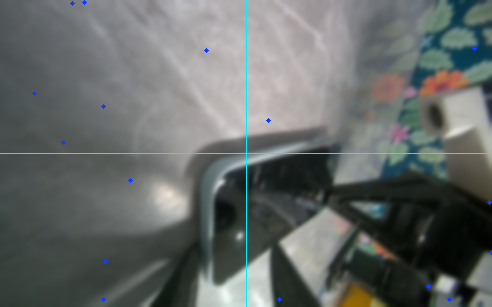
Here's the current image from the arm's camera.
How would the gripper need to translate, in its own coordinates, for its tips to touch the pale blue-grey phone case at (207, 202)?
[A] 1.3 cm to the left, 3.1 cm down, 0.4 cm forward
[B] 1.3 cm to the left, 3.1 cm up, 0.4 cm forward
B
